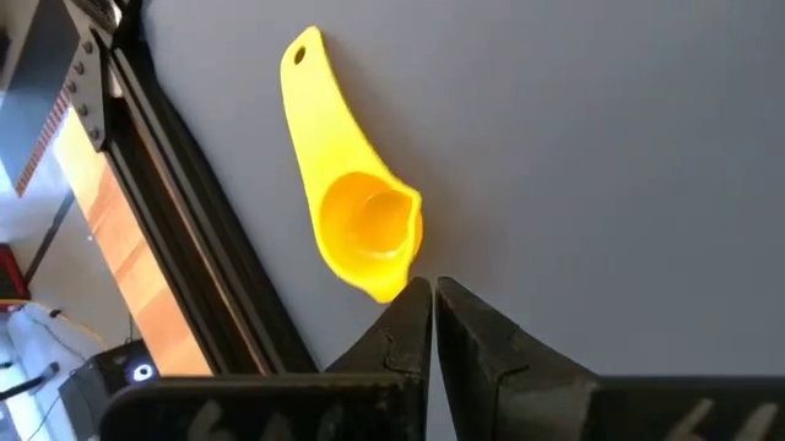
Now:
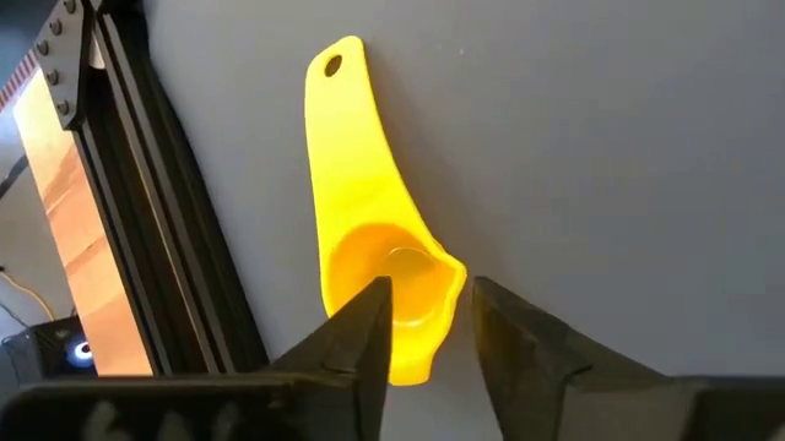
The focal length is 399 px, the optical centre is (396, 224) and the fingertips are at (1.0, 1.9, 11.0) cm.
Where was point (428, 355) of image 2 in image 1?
[403, 270]
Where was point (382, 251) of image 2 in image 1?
[360, 199]
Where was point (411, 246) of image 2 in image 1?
[381, 190]
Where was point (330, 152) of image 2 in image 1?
[304, 124]
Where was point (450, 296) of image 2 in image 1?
[412, 218]
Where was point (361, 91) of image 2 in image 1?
[323, 70]
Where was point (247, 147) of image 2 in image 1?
[244, 139]
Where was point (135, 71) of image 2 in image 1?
[147, 94]
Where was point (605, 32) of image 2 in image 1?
out of view
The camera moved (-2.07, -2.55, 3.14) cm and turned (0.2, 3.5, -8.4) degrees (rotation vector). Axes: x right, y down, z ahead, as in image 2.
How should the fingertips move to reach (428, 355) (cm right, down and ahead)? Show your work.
Same point in image 1: (403, 270)
Lens distortion: small
With the camera's turn undone = (403, 270) rotated by (-0.2, -3.5, 8.4) degrees = (372, 270)
Shift in y = 270 - 355 = -85 px
Pixels from centre = 270 - 224 = 46 px
Depth = (focal length × move down - pixels from centre × move ahead) / shift = (399 × (-2.55) - 46 × 3.14) / (-85) = (-1017.45 - 144.44) / (-85) = -1161.89 / (-85) = 13.7 cm
Right of the camera = (x - centre x) × depth / focal length = (428 - 396) × 13.7 / 399 = 1.1 cm
Down from the camera = (y - centre y) × depth / focal length = (355 - 224) × 13.7 / 399 = 4.5 cm
Offset = (right, down, depth) - fingertips = (1.1, 4.5, 13.7) - (1.0, 1.9, 11.0) = (0.1, 2.6, 2.7) cm
Would closing now pinch that exact spot? no
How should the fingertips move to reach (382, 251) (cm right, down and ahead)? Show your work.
Same point in image 1: (360, 199)
Lens distortion: small
With the camera's turn undone = (360, 199) rotated by (-0.2, -3.5, 8.4) degrees = (339, 193)
Shift in y = 193 - 251 = -58 px
Pixels from centre = 193 - 224 = -31 px
Depth = (focal length × move down - pixels from centre × move ahead) / shift = (399 × (-2.55) - (-31) × 3.14) / (-58) = (-1017.45 - (-97.34)) / (-58) = -920.11 / (-58) = 15.9 cm
Right of the camera = (x - centre x) × depth / focal length = (382 - 396) × 15.9 / 399 = -0.6 cm
Down from the camera = (y - centre y) × depth / focal length = (251 - 224) × 15.9 / 399 = 1.1 cm
Offset = (right, down, depth) - fingertips = (-0.6, 1.1, 15.9) - (1.0, 1.9, 11.0) = (-1.6, -0.8, 4.9) cm
Would closing now pinch that exact spot? no
